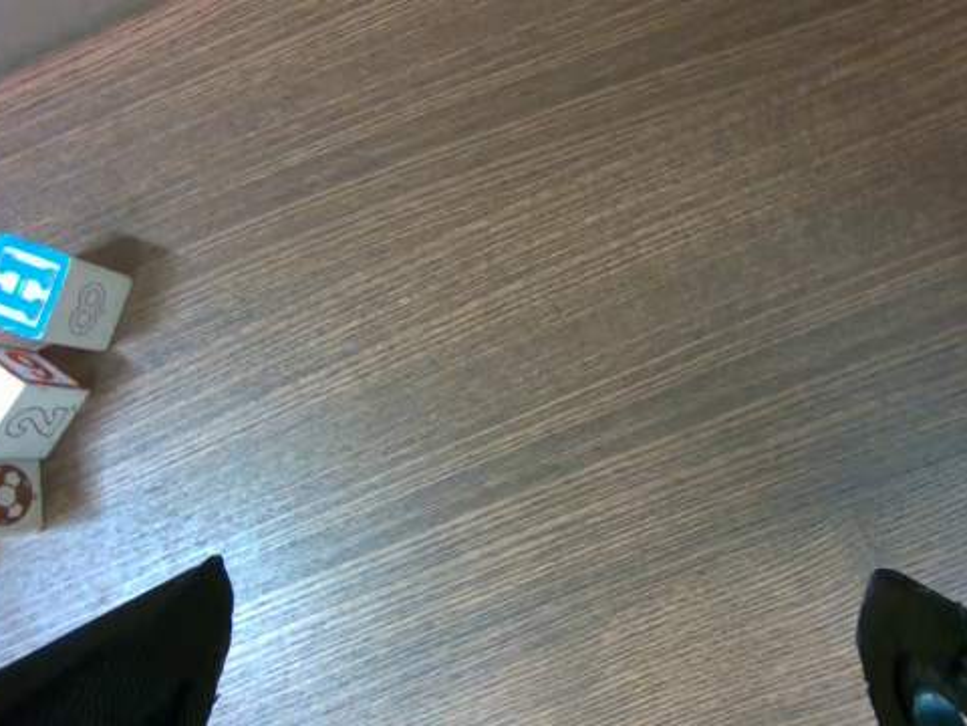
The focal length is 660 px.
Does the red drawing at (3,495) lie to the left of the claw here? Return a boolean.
True
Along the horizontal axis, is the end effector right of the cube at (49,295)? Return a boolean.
True
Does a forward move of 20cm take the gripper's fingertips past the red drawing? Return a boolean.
True
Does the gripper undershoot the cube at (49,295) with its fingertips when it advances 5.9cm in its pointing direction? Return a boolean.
True
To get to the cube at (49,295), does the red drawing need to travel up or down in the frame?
Up.
